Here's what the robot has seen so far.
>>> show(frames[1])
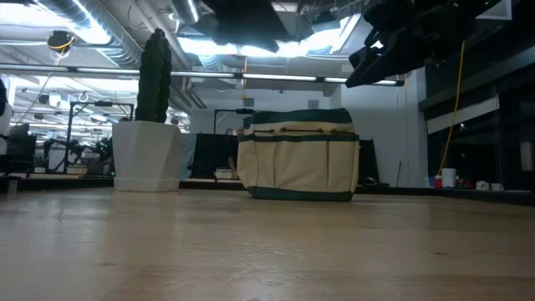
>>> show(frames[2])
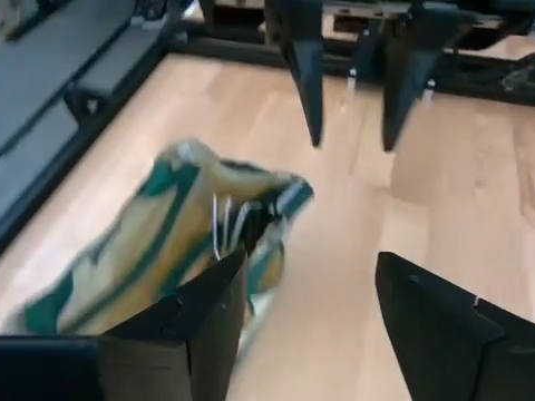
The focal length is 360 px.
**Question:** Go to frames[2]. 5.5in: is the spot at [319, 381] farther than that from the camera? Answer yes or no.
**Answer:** Yes.

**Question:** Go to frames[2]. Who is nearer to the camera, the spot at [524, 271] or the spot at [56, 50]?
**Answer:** The spot at [524, 271] is closest.

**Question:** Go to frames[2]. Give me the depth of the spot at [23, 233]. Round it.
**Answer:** 16in, roughly.

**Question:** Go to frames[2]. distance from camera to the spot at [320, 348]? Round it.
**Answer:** The camera is 12in from the spot at [320, 348].

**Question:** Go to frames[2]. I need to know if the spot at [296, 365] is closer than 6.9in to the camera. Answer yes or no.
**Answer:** No.

